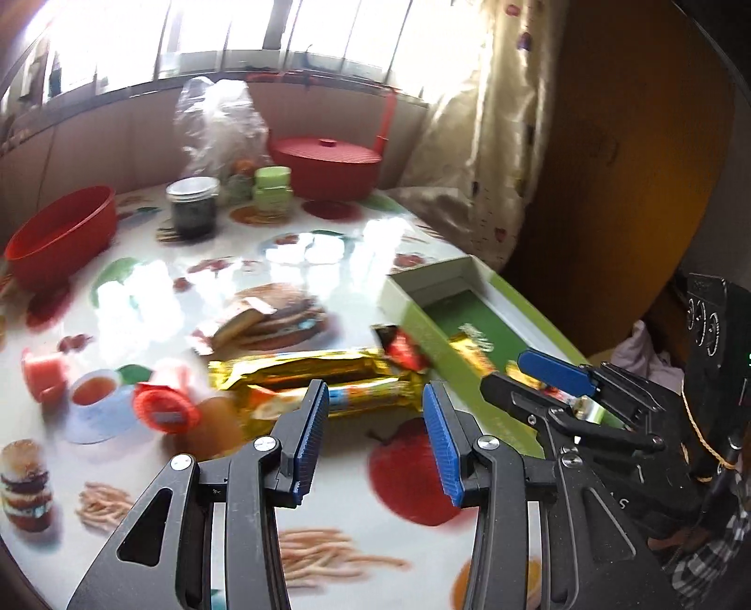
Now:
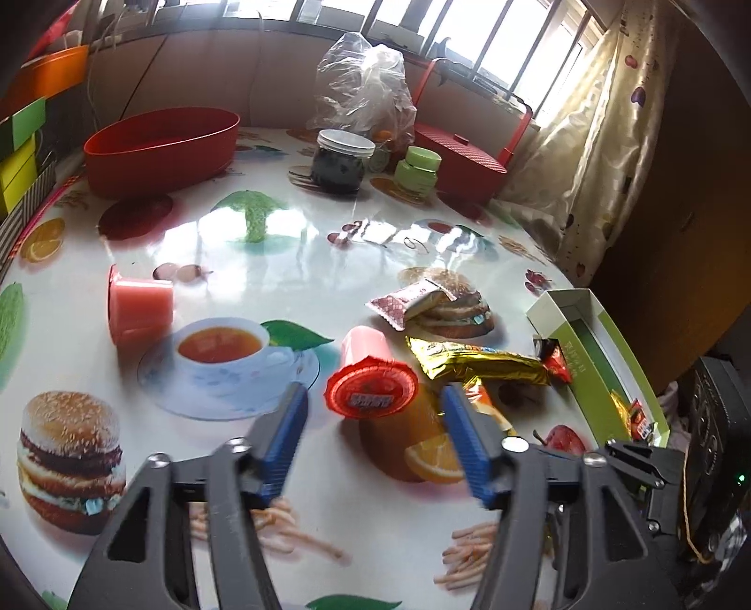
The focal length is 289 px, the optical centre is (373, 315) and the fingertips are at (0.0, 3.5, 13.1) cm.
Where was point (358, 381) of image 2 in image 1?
[142, 404]
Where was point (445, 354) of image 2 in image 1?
[234, 368]
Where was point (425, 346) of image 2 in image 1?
[218, 366]
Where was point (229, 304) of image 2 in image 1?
[106, 359]
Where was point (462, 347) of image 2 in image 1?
[259, 358]
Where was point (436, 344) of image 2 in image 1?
[230, 361]
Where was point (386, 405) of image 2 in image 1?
[182, 420]
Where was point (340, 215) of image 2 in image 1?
[191, 259]
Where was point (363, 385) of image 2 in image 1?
[150, 406]
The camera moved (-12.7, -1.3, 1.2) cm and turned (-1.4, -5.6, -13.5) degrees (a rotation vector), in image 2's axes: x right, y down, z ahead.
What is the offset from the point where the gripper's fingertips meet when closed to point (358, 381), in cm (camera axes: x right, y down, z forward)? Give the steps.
Match in image 1: (142, 404)
Lens distortion: too large to triangulate
Estimated depth ≈ 13.3 cm
Right of the camera = (x - centre x) * depth / focal length = (358 - 373) * 13.3 / 289 = -0.7 cm
Down from the camera = (y - centre y) * depth / focal length = (381 - 315) * 13.3 / 289 = 3.0 cm
From the fingertips = (right, down, depth) - fingertips = (-0.7, 3.0, 13.3) - (0.0, 3.5, 13.1) = (-0.7, -0.5, 0.2) cm
If I closed now, would that point be between the fingertips? yes
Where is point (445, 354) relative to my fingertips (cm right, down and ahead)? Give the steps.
Match in image 1: (234, 368)
Lens distortion: too large to triangulate
Estimated depth ≈ 17.6 cm
Right of the camera = (x - centre x) * depth / focal length = (445 - 373) * 17.6 / 289 = 4.4 cm
Down from the camera = (y - centre y) * depth / focal length = (354 - 315) * 17.6 / 289 = 2.4 cm
From the fingertips = (right, down, depth) - fingertips = (4.4, 2.4, 17.6) - (0.0, 3.5, 13.1) = (4.4, -1.1, 4.5) cm
If I closed now, would that point be between the fingertips? no
